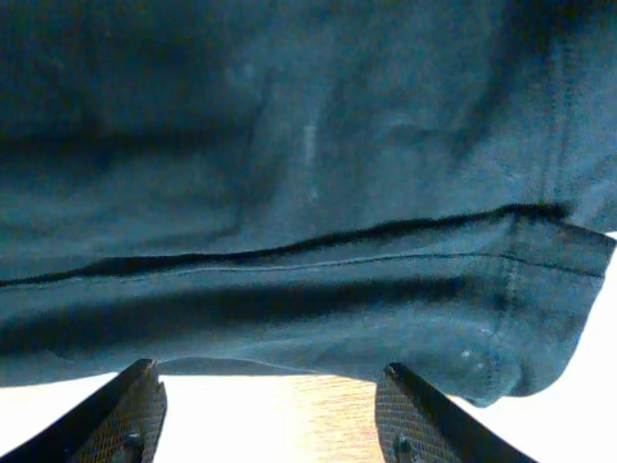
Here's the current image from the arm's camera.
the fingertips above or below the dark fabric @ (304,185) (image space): below
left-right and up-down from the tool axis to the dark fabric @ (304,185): right by 1.2 centimeters, up by 2.2 centimeters
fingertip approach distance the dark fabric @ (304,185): 7.6 centimeters
